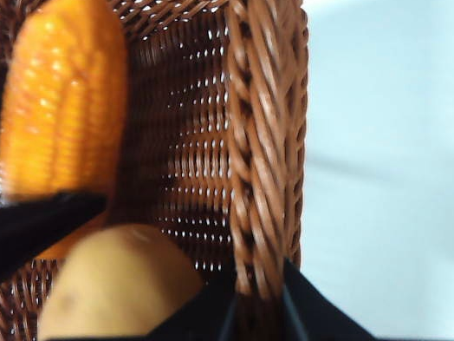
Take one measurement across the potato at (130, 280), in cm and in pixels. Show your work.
True span ≈ 5.0 cm
Opposite edges: (52, 285), (199, 276)
Span in the image = √((199 − 52)² + (285 − 276)²) = 147 px
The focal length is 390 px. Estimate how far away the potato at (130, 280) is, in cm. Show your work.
Depth = focal length × true span ÷ span in the image = 390 × 5.0 ÷ 147 = 13.3 cm
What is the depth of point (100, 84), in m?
0.164
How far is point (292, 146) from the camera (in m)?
0.111
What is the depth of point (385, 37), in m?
0.299
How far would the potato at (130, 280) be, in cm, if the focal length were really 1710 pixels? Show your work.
Depth = focal length × true span ÷ span in the image = 1710 × 5.0 ÷ 147 = 58.2 cm
